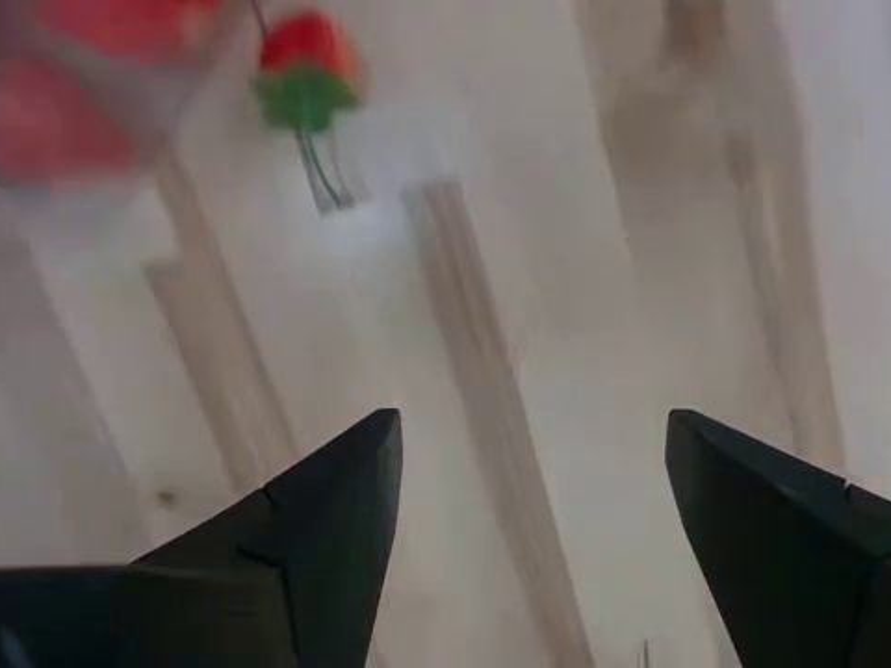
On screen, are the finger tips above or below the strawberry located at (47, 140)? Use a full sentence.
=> In the picture, the finger tips are below the strawberry located at (47, 140).
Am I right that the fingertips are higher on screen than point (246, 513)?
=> Yes.
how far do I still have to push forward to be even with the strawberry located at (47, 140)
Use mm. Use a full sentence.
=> Along the tool axis, the strawberry located at (47, 140) sits beyond the tool tip by 87 mm.
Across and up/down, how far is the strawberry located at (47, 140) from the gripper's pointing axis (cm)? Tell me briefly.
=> It's 14.1 cm to the left and 4.6 cm up.
